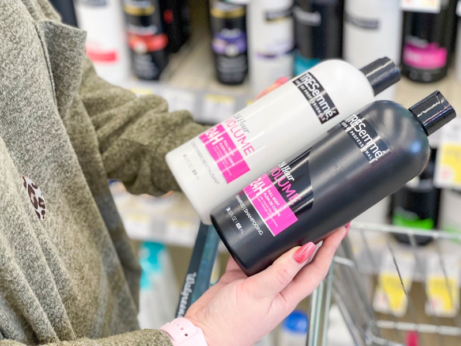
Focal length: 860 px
| larger physical object the white shampoo bottle seen at [273, 130] or the shelf price tag seen at [393, 284] | white shampoo bottle |
| the black shampoo bottle seen at [330, 181] actual length (centimetres) | 23 |
| gripper opening for the blurred product on shelf seen at [417, 204] (centimetres) | 7 |
| estimated depth of the shelf price tag seen at [393, 284] (centimetres) | 141 |
| 3D dist the black bottle cap seen at [433, 112] to the shelf price tag seen at [393, 284] (centimetres) | 68 |
| width of the black shampoo bottle seen at [330, 181] in scene (centimetres) | 7 |
